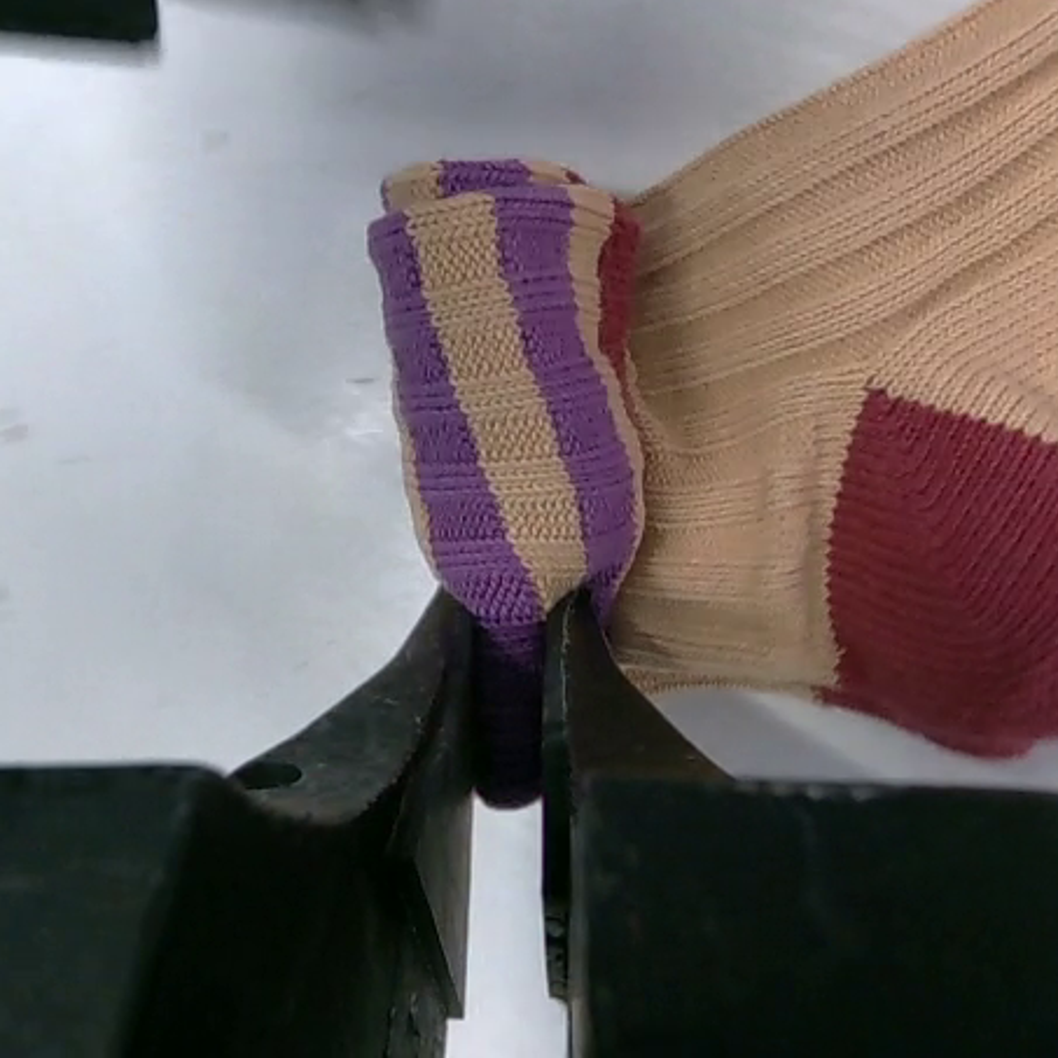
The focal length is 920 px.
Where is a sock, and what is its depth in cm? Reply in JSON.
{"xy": [956, 370], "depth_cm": 12.7}
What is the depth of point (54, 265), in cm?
20.3
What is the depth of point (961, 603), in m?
0.121
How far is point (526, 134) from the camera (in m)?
0.162
